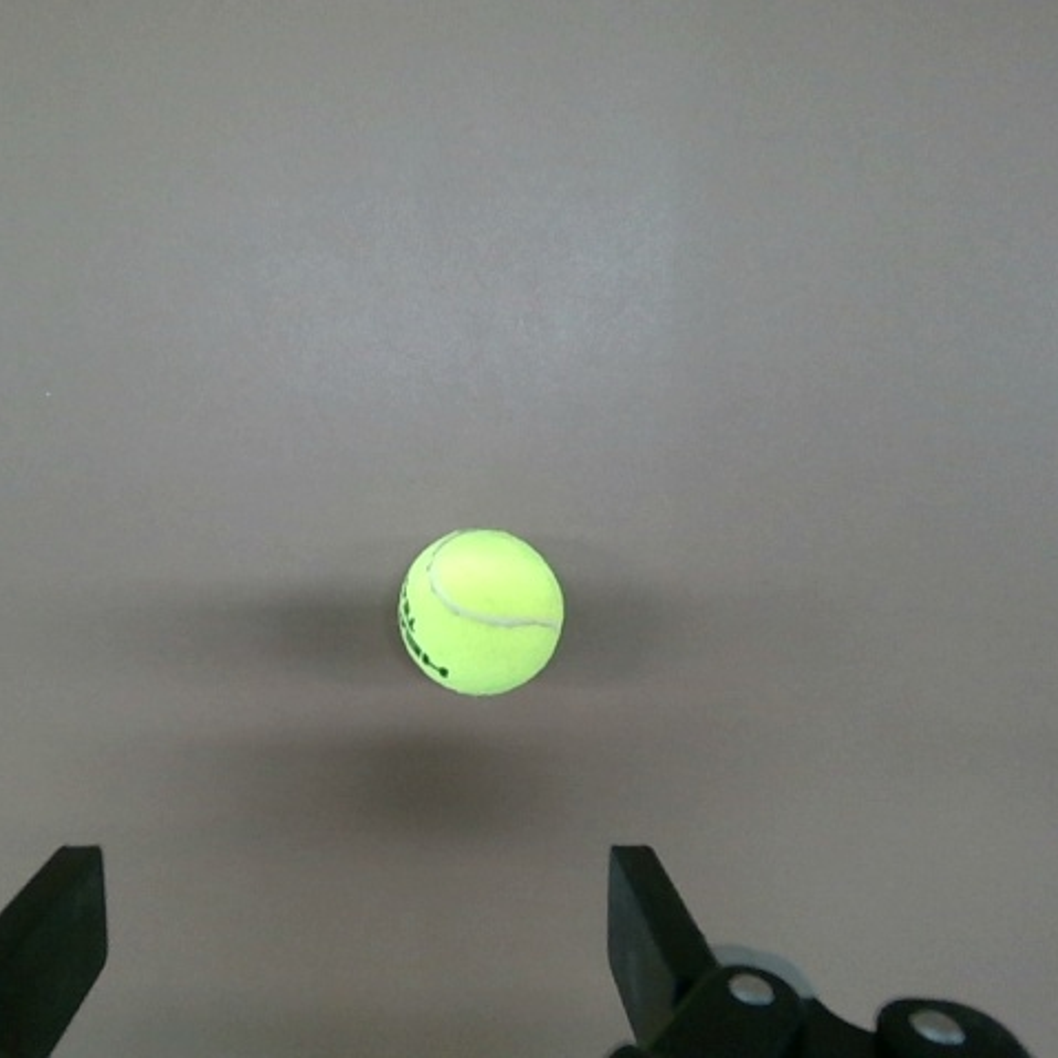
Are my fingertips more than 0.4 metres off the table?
no
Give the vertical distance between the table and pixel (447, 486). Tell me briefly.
It's 0.000 metres up.
